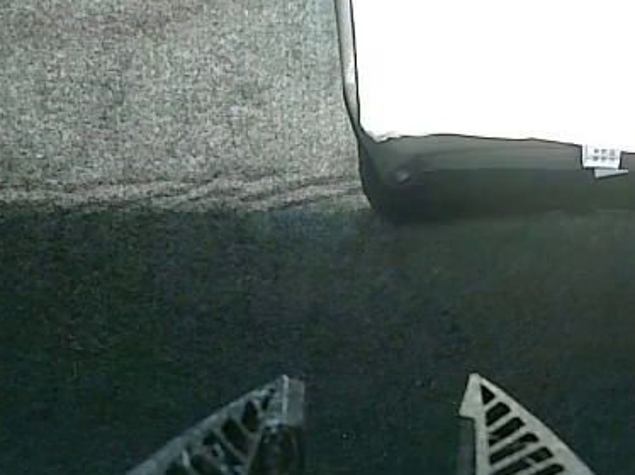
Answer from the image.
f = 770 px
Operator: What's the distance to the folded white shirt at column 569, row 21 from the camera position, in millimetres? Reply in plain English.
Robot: In this image, the depth of the folded white shirt at column 569, row 21 is roughly 320 mm.
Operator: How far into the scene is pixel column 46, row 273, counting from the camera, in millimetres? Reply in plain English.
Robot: Seen from the camera, pixel column 46, row 273 lies at a depth of 303 mm.
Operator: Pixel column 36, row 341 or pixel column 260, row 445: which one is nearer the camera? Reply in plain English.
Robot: When pixel column 36, row 341 and pixel column 260, row 445 are compared by distance to the camera, the closer is pixel column 260, row 445.
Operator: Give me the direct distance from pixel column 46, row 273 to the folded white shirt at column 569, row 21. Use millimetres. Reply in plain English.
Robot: The straight-line distance between pixel column 46, row 273 and the folded white shirt at column 569, row 21 is 233 mm.
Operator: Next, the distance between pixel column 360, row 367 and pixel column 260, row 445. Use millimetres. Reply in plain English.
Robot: The vector from pixel column 360, row 367 to pixel column 260, row 445 has a length of 193 mm.
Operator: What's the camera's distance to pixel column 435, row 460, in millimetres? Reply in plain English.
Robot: The distance from the camera to pixel column 435, row 460 is 305 mm.
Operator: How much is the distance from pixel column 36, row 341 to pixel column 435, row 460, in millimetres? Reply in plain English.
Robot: The actual distance between pixel column 36, row 341 and pixel column 435, row 460 is close to 164 mm.
